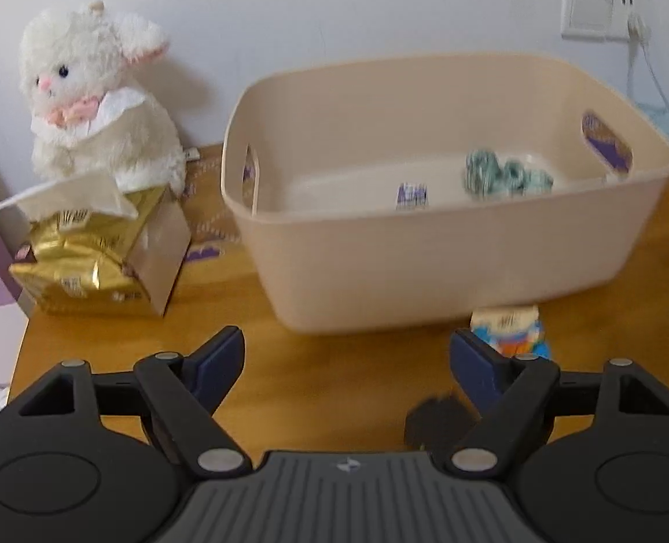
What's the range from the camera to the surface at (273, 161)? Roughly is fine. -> 38 centimeters.
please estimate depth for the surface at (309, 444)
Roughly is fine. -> 25 centimeters.
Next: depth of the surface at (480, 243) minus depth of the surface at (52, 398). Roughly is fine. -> 14 centimeters.
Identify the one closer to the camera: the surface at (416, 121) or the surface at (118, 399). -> The surface at (118, 399).
